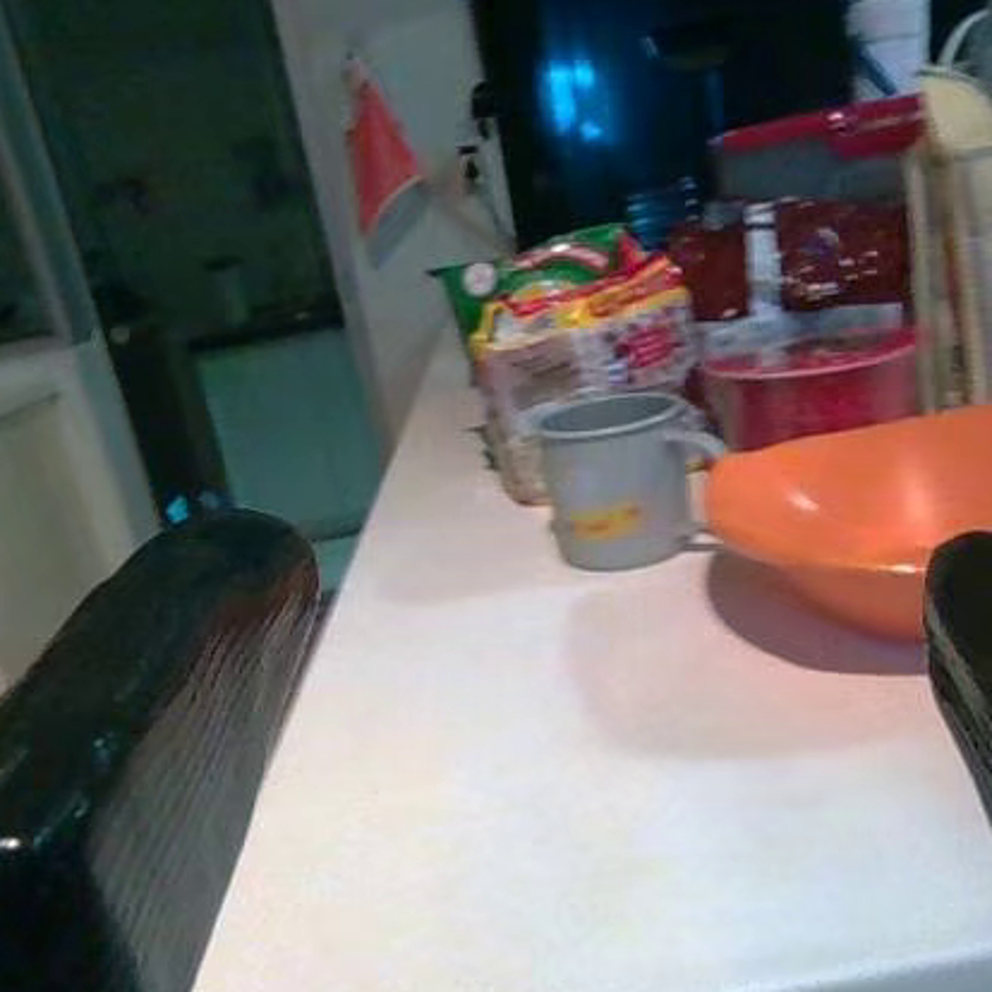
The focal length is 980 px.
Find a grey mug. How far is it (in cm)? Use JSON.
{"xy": [609, 480], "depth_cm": 50.0}
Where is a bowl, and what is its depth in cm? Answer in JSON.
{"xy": [940, 509], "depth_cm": 45.7}
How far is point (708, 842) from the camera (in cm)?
29.6
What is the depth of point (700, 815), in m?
0.31
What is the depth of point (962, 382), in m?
0.57
